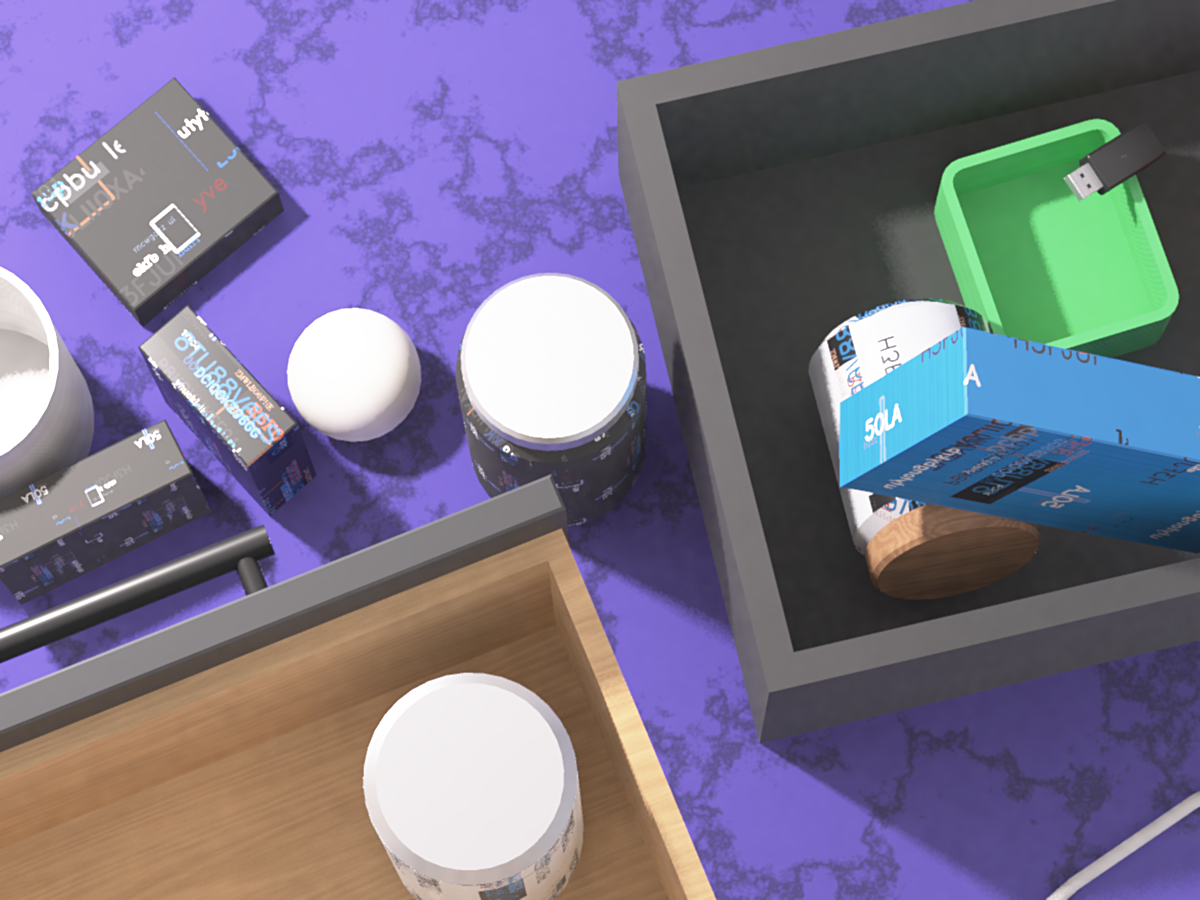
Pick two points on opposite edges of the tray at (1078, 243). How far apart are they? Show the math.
Actual span ≈ 8.6 cm
Opposite edges: (959, 285), (1151, 218)
Span in the image = √((1151 − 959)² + (285 − 218)²) = 203 px
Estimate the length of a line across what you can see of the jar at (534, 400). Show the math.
Actual span ≈ 7.4 cm
Opposite edges: (460, 400), (645, 400)
Span in the image = 645 − 460 = 185 px
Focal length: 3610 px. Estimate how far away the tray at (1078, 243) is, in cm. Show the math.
Distance = focal length × actual span / span in the image = 3610 × 8.6 / 203 = 152.9 cm
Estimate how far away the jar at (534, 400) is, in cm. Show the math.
Distance = focal length × actual span / span in the image = 3610 × 7.4 / 185 = 144.4 cm
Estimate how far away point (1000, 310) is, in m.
1.565
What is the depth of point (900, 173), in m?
1.584
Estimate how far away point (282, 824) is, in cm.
122.8
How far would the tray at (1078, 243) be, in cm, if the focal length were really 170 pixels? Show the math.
Distance = focal length × actual span / span in the image = 170 × 8.6 / 203 = 7.2 cm
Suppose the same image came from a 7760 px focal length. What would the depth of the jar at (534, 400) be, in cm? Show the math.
Distance = focal length × actual span / span in the image = 7760 × 7.4 / 185 = 310.4 cm
